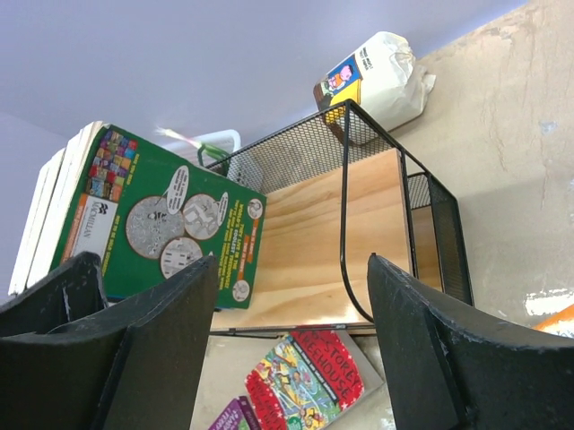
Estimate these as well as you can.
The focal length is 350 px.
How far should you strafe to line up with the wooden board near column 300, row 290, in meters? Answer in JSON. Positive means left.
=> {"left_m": -0.007}
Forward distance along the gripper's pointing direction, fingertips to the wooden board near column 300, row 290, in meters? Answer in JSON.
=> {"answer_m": 0.086}
